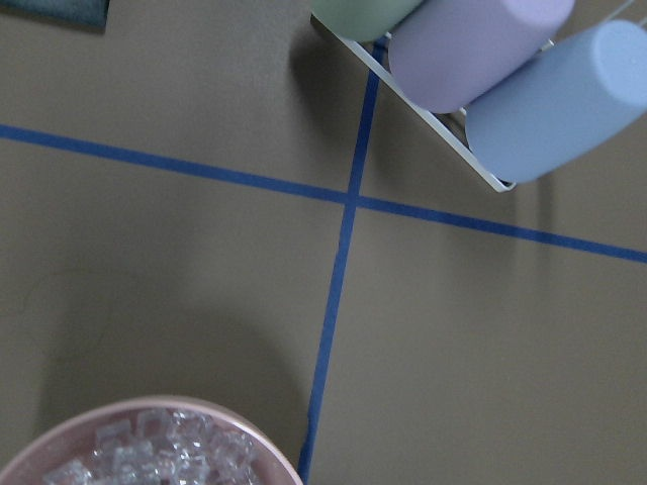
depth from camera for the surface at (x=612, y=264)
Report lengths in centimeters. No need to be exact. About 43 centimeters.
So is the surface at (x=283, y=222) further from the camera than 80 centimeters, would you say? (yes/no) no
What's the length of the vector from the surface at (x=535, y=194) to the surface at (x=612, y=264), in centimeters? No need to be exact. About 10 centimeters apart.
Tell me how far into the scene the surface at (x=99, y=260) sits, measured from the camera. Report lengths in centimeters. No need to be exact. It's roughly 35 centimeters from the lens.
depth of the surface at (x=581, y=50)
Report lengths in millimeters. Close to 258 millimeters.
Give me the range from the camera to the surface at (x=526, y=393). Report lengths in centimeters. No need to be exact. Depth: 41 centimeters.
